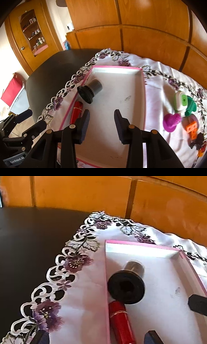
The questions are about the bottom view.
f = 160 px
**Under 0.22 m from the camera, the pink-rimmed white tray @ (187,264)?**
No.

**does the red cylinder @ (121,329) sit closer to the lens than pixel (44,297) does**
Yes.

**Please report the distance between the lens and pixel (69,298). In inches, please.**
10.1 in.

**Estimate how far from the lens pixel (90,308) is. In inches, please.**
9.6 in.

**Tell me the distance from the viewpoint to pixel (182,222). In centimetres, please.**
51.7 cm.

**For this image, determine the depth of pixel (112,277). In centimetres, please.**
24.4 cm.

